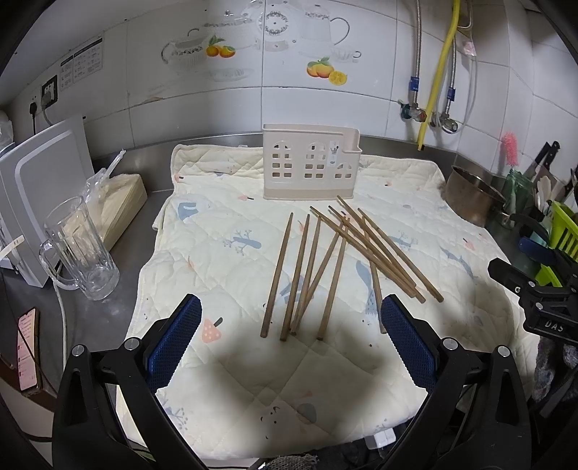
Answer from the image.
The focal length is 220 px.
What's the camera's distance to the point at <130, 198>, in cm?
37.2 centimetres
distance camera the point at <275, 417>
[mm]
147 millimetres
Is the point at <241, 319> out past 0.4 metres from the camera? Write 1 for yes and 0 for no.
0
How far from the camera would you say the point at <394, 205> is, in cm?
45.8 centimetres
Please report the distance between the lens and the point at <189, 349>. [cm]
19.2 centimetres
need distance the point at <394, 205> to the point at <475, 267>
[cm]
22.8 centimetres
